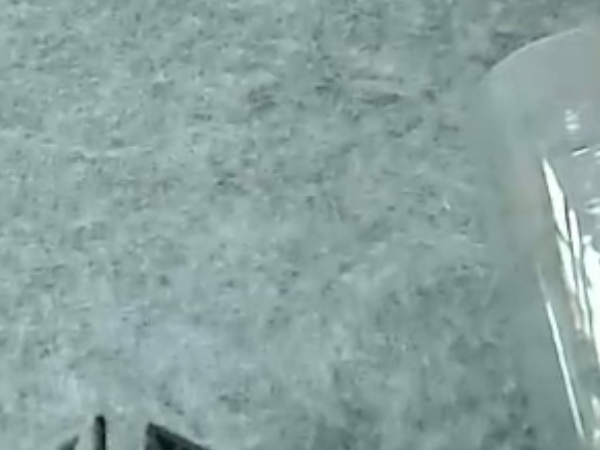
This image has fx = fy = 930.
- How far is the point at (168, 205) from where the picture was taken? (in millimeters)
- 230 millimeters
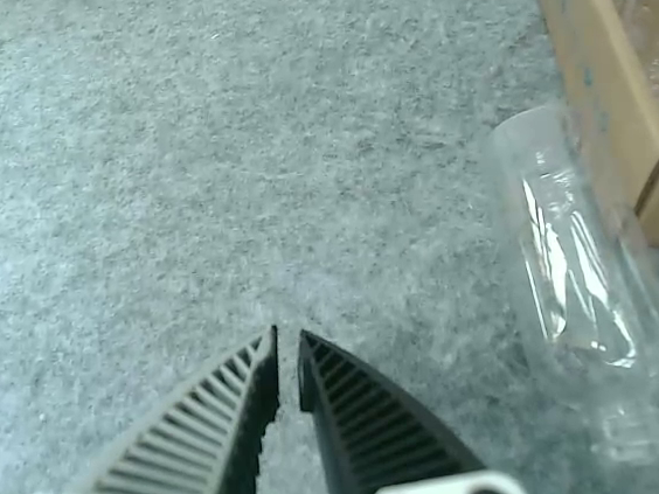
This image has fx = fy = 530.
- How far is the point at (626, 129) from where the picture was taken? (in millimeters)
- 168 millimeters
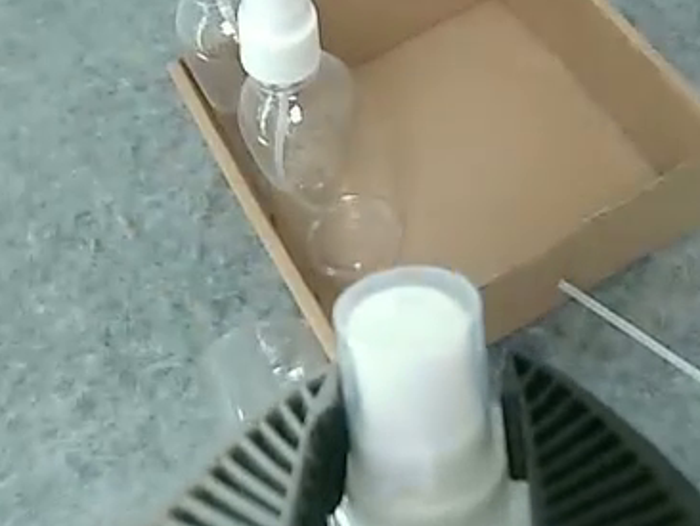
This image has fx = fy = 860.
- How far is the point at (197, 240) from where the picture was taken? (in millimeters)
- 380 millimeters
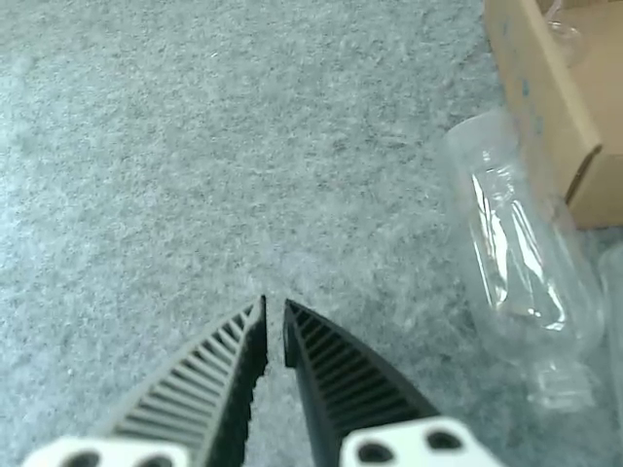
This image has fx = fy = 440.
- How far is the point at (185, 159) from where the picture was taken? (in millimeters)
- 262 millimeters
